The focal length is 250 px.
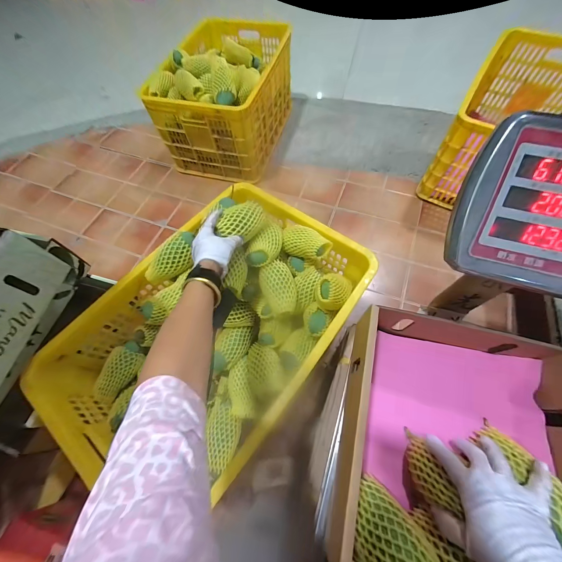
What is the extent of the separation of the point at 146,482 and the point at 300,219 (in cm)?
48.2

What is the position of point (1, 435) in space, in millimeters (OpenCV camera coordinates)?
(-613, 338, 542)

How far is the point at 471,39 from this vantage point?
1.496 metres

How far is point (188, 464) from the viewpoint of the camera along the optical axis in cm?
18.5

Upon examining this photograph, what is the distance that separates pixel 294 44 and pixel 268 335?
2.060 meters

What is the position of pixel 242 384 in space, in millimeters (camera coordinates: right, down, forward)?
(-83, 224, 538)

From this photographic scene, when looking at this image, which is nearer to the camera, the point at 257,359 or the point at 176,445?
the point at 176,445

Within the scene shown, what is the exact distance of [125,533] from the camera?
0.459ft

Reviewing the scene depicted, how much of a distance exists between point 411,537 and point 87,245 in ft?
4.099

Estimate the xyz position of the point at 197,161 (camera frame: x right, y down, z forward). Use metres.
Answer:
(-0.342, -0.489, 1.014)

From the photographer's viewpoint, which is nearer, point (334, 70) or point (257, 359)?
point (257, 359)

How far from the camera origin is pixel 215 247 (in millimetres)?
419

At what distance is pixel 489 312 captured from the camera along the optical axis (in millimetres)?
759

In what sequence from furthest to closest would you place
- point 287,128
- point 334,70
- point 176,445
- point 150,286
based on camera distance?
point 334,70
point 287,128
point 150,286
point 176,445

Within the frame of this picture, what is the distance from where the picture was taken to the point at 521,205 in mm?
268

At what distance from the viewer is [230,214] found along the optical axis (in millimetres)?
475

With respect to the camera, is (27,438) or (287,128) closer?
(27,438)

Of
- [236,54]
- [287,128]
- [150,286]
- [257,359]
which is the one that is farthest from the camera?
[287,128]

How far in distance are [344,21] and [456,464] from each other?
87.89 inches

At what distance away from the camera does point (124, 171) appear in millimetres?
1235

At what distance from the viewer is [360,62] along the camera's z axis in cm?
165.0

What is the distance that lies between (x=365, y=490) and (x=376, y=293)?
592 millimetres

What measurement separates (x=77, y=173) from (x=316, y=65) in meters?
1.665
